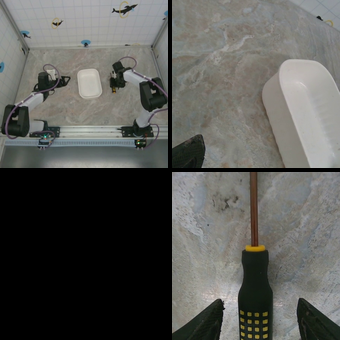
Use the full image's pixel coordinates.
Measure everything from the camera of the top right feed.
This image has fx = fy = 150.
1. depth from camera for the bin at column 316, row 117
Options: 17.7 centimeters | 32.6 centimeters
32.6 centimeters
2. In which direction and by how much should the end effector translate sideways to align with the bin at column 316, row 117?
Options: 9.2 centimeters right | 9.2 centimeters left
9.2 centimeters right
